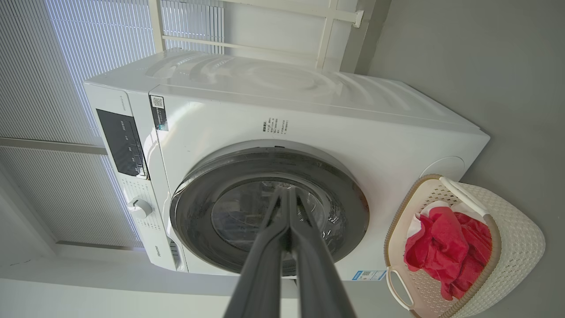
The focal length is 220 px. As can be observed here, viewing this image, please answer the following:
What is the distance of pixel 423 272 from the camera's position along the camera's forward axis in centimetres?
52.6

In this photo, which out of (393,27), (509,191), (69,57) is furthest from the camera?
(69,57)

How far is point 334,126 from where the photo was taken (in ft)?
1.362

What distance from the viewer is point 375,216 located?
1.849 feet

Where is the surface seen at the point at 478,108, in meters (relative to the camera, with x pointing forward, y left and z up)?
(0.485, -0.449, 0.151)

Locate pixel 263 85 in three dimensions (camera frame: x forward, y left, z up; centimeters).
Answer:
(50.1, 4.2, 20.6)

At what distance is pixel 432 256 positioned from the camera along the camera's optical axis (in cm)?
41.8

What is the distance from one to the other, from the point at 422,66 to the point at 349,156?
49.8 cm

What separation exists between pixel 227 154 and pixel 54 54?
1.354 metres

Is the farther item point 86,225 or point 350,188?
point 86,225

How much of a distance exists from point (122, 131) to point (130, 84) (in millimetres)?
90

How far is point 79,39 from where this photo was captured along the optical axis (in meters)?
1.030

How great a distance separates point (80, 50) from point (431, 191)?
1.606 metres

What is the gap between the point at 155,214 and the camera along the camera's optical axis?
540 mm

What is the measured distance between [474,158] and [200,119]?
57.7 centimetres

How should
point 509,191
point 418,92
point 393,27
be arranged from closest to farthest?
point 509,191, point 418,92, point 393,27

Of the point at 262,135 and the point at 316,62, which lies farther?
the point at 316,62

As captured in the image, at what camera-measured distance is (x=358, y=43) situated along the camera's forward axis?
41.33 inches

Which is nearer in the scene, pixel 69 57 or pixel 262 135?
pixel 262 135

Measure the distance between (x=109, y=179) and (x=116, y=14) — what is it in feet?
3.269

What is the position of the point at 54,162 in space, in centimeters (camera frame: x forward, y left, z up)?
(136.1, 147.2, 8.1)

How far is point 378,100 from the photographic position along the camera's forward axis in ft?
1.697

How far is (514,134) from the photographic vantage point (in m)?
0.407
